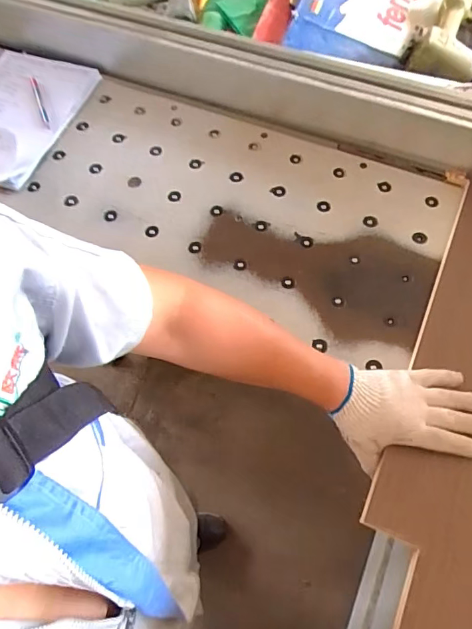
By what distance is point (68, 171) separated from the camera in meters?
0.79

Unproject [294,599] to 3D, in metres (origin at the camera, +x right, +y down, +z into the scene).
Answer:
(0.173, 0.839, 1.349)

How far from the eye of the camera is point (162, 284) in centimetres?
45.9

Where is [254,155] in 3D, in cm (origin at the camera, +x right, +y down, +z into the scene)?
(3.3, -27.6, 79.4)

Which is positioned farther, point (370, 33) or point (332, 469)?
point (332, 469)

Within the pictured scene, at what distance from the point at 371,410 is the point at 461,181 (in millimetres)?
442

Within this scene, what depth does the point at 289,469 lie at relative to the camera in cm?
152.5

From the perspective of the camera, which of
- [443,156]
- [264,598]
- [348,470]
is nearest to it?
[443,156]

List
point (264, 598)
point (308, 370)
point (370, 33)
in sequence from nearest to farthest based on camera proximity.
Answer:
point (308, 370) < point (370, 33) < point (264, 598)

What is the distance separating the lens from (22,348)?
0.28 m

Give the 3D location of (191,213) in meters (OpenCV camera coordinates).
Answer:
(-0.072, -0.165, 0.744)

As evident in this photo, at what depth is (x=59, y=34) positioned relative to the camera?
0.85m

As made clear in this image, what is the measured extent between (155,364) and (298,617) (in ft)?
2.97

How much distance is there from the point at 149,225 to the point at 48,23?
44.9 cm

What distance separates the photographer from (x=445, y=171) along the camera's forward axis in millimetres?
751

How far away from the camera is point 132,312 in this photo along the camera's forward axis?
1.340 ft

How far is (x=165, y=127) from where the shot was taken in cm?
83.4

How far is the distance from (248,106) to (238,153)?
3.70 inches

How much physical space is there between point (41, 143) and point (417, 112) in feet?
2.02

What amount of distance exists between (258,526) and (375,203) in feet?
3.65

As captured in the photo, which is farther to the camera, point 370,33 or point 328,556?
point 328,556

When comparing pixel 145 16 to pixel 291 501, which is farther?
pixel 291 501

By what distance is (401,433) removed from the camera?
532 mm
